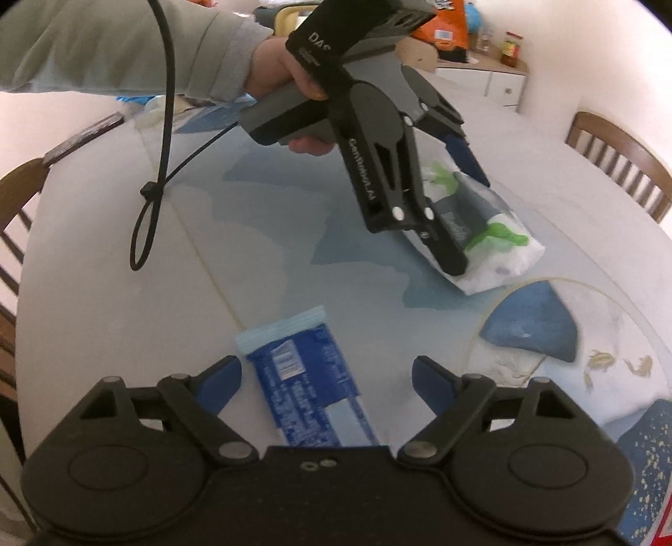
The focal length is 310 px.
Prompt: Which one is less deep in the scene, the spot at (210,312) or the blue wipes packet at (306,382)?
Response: the blue wipes packet at (306,382)

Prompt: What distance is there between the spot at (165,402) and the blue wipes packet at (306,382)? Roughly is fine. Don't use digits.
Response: nine centimetres

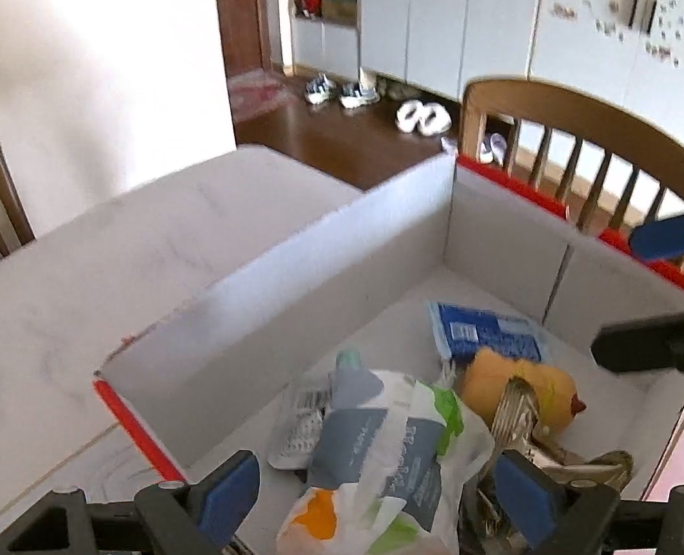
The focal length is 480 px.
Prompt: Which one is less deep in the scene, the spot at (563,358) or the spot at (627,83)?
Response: the spot at (563,358)

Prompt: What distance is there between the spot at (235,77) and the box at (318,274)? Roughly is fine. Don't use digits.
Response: three hundred eight centimetres

